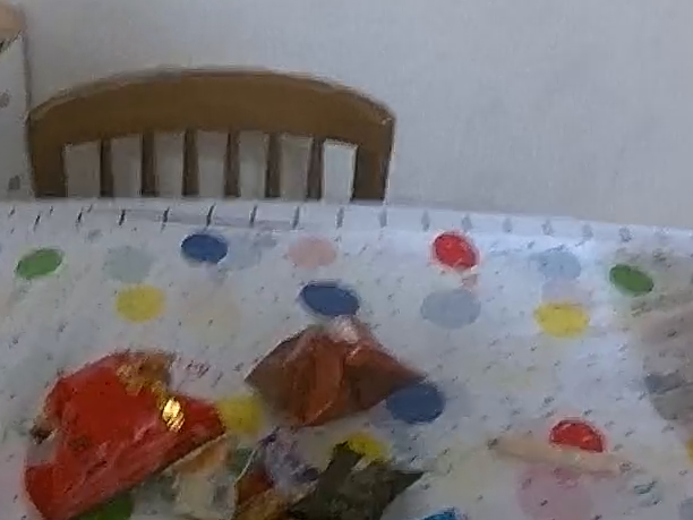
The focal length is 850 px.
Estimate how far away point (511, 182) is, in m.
1.468
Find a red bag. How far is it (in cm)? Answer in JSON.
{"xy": [116, 441], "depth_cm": 43.5}
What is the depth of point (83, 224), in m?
0.696
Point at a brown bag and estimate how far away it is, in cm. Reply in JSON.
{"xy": [331, 371], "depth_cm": 50.1}
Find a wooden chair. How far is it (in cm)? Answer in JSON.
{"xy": [210, 104], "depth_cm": 97.0}
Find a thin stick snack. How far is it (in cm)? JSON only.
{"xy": [557, 453], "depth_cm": 51.7}
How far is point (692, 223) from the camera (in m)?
1.556
